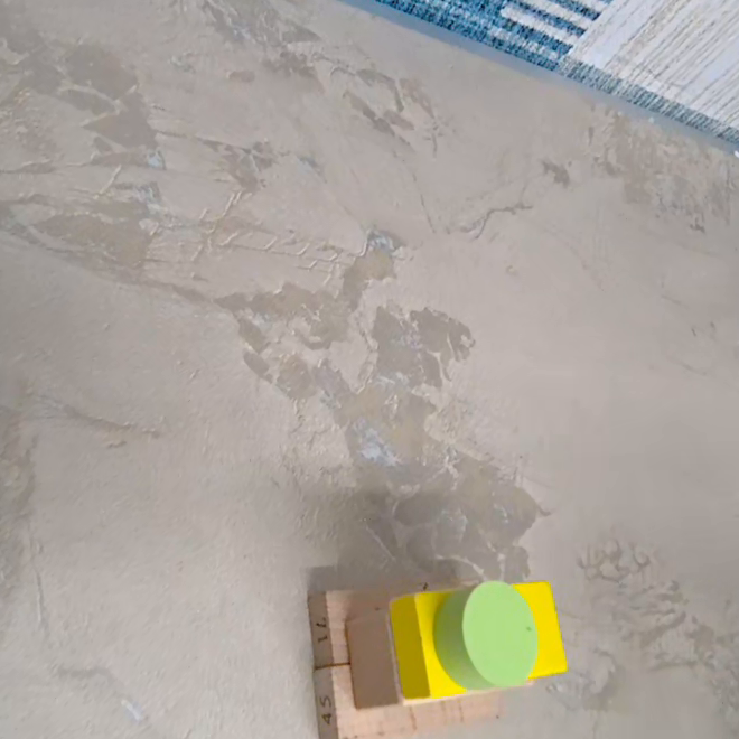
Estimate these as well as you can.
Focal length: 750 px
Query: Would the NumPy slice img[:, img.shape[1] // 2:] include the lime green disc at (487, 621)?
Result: yes
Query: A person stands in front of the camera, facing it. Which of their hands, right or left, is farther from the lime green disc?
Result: right
